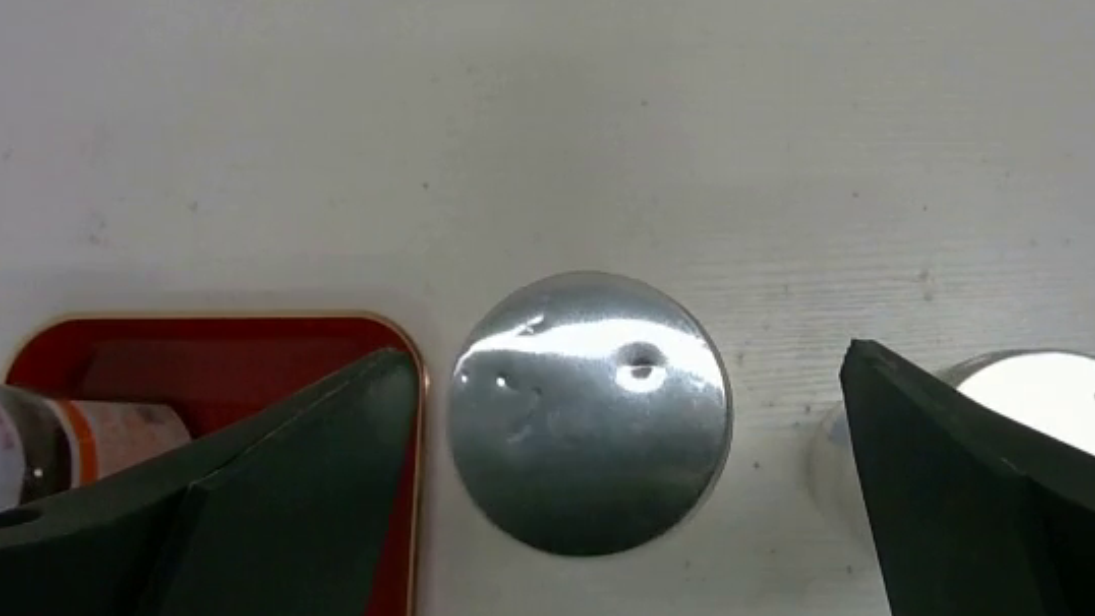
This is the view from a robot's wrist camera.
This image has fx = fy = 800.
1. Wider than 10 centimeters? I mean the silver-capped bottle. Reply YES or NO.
NO
